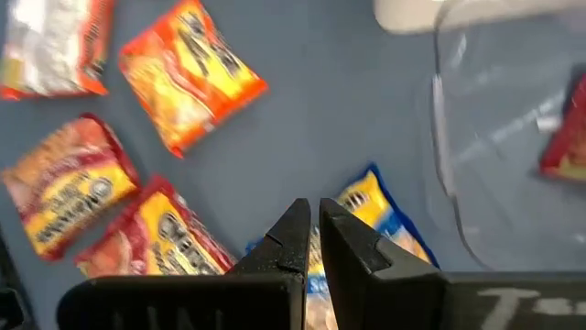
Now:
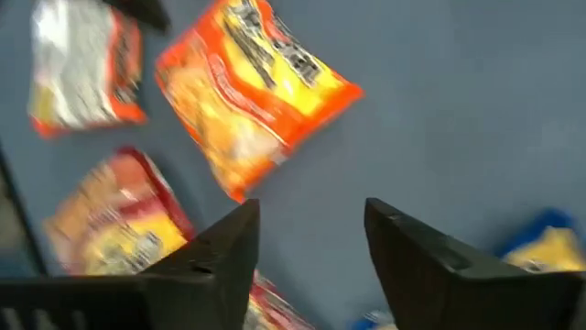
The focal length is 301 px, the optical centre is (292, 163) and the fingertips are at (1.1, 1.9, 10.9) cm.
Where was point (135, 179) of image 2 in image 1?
[94, 137]
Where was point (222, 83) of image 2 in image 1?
[171, 70]
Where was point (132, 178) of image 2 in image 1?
[92, 136]
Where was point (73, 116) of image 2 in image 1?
[42, 86]
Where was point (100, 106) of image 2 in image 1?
[68, 79]
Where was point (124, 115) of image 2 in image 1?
[88, 87]
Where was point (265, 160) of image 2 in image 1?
[198, 127]
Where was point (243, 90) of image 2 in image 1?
[187, 76]
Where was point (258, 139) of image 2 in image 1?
[195, 112]
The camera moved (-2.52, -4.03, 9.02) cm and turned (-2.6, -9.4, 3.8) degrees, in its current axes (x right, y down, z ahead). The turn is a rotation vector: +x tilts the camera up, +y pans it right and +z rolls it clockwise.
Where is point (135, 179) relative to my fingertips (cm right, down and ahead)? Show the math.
Match in image 1: (94, 137)
Lens distortion: small
With the camera's turn undone = (94, 137) rotated by (2.6, 9.4, -3.8) degrees = (156, 137)
Disparity in y = 137 - 179 = -42 px
Pixels from centre = 137 - 163 = -26 px
Depth = (focal length * move down - pixels from centre * move ahead) / disparity = (301 * (-4.03) - (-26) * 9.02) / (-42) = (-1213.03 - (-234.52)) / (-42) = -978.51 / (-42) = 23.3 cm
Right of the camera = (x - centre x) * depth / focal length = (135 - 292) * 23.3 / 301 = -12.2 cm
Down from the camera = (y - centre y) * depth / focal length = (179 - 163) * 23.3 / 301 = 1.2 cm
From the fingertips = (right, down, depth) - fingertips = (-12.2, 1.2, 23.3) - (1.1, 1.9, 10.9) = (-13.3, -0.7, 12.4) cm
Between the fingers? no
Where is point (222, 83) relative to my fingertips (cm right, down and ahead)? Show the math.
Match in image 1: (171, 70)
Lens distortion: small
With the camera's turn undone = (171, 70) rotated by (2.6, 9.4, -3.8) degrees = (218, 66)
Disparity in y = 66 - 83 = -17 px
Pixels from centre = 66 - 163 = -97 px
Depth = (focal length * move down - pixels from centre * move ahead) / disparity = (301 * (-4.03) - (-97) * 9.02) / (-17) = (-1213.03 - (-874.94)) / (-17) = -338.09 / (-17) = 19.9 cm
Right of the camera = (x - centre x) * depth / focal length = (222 - 292) * 19.9 / 301 = -4.6 cm
Down from the camera = (y - centre y) * depth / focal length = (83 - 163) * 19.9 / 301 = -5.3 cm
From the fingertips = (right, down, depth) - fingertips = (-4.6, -5.3, 19.9) - (1.1, 1.9, 10.9) = (-5.7, -7.2, 9.0) cm
Between the fingers? no
